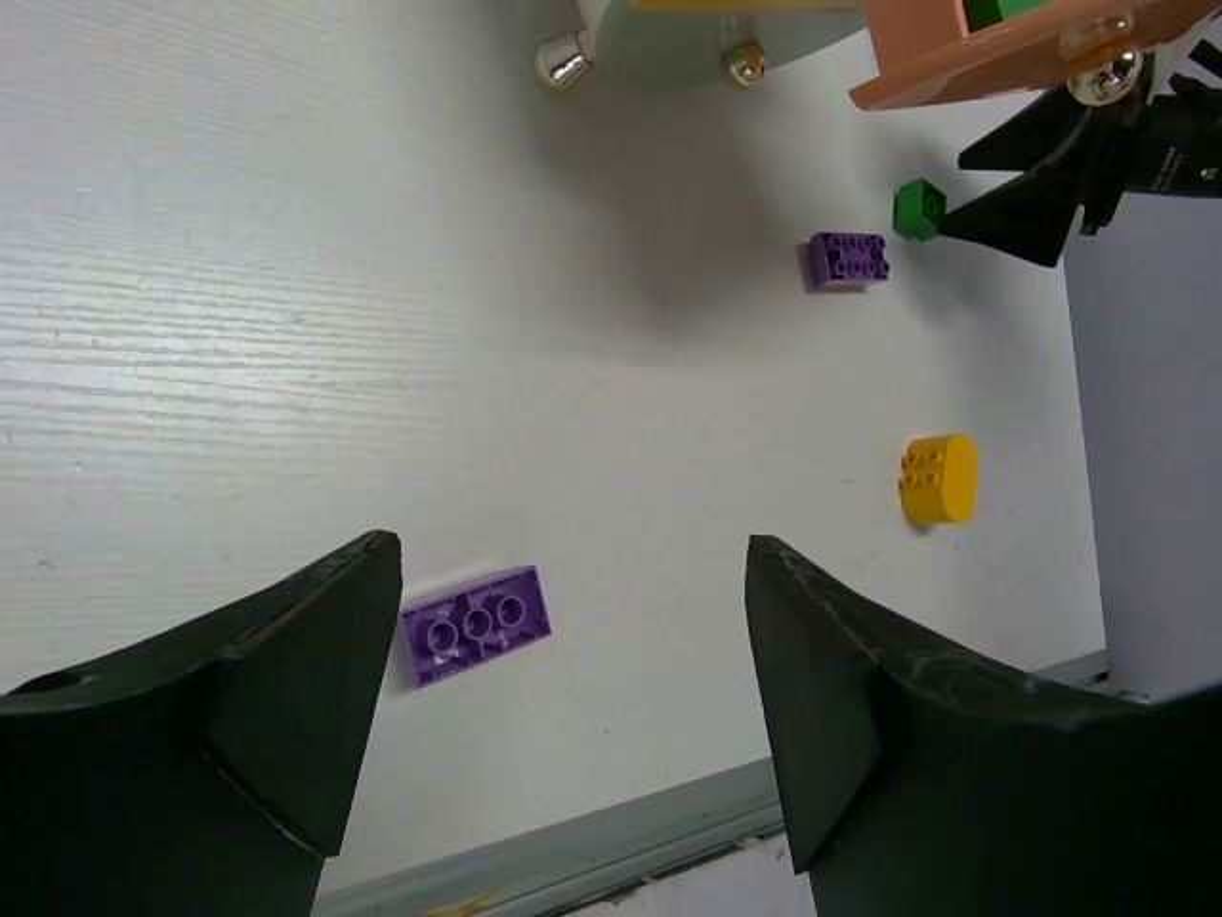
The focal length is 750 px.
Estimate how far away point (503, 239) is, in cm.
35.8
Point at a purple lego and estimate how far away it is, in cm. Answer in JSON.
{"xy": [464, 625], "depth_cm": 30.6}
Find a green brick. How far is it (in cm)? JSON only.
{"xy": [919, 211], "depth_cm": 52.6}
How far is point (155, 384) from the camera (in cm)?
27.0
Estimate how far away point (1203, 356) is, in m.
0.66
